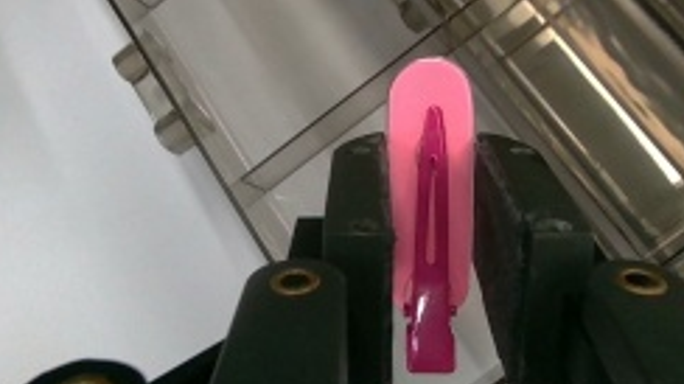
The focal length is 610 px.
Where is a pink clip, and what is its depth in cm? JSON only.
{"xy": [430, 113], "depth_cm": 9.4}
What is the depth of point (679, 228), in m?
0.177
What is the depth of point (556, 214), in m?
0.076
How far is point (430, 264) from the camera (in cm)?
9.1
